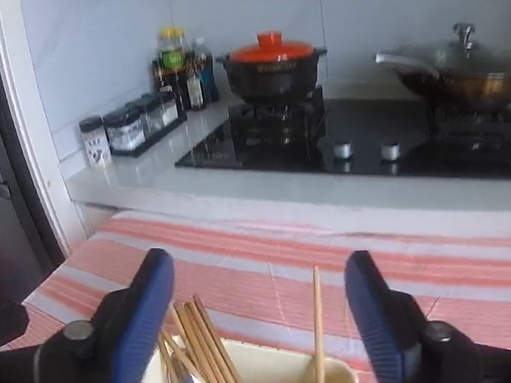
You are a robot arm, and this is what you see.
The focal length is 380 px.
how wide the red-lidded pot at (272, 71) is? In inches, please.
~8.1 inches
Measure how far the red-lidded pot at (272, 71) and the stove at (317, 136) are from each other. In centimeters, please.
~17.0 centimeters
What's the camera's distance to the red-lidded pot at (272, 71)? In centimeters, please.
~77.6 centimeters
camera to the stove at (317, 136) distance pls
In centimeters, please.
~81.6 centimeters
